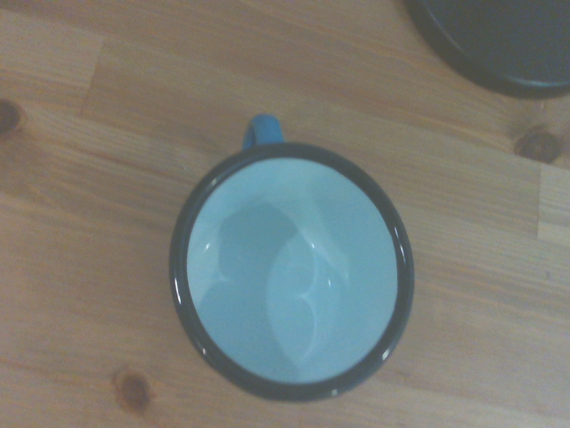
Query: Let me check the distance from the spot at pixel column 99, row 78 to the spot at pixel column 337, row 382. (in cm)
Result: approx 19.7 centimetres
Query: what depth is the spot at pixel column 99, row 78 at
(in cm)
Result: Its depth is about 28.4 centimetres.
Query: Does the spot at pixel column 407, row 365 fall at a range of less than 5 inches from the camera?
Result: No
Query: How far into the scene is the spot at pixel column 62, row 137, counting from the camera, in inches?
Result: Around 10.7 inches.
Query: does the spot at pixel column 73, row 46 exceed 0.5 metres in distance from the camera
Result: No
